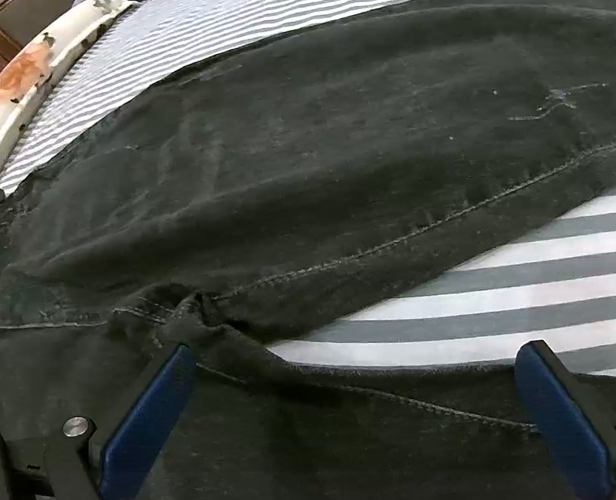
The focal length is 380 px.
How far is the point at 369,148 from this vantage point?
0.170 metres

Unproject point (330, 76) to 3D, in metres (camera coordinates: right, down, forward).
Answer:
(0.012, -0.108, 0.220)

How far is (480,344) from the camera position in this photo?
115 millimetres

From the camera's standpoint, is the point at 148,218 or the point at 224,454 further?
the point at 148,218

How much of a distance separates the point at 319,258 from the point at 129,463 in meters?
0.104

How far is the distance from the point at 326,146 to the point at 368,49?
3.75 inches

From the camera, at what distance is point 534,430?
9.4 centimetres

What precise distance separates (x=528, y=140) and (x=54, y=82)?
0.763 m

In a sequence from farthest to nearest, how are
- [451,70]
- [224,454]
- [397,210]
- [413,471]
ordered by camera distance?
[451,70]
[397,210]
[224,454]
[413,471]

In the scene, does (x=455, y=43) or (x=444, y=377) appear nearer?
(x=444, y=377)

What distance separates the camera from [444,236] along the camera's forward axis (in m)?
0.140

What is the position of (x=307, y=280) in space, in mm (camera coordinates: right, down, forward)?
(0, 12, 147)

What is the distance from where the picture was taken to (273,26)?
12.00 inches

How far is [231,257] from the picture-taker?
16.7 centimetres

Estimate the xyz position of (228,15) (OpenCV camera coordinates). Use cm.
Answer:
(-9.9, -26.8, 37.3)

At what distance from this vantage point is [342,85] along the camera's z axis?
21.0 centimetres

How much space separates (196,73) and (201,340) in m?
0.234

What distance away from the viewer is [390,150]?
16.5cm

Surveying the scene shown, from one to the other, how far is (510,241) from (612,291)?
1.78 inches

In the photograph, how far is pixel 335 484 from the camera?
110 mm

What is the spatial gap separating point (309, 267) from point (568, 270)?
100 millimetres

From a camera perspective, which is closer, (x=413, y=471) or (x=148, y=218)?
(x=413, y=471)

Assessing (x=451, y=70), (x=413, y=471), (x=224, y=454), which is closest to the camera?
(x=413, y=471)
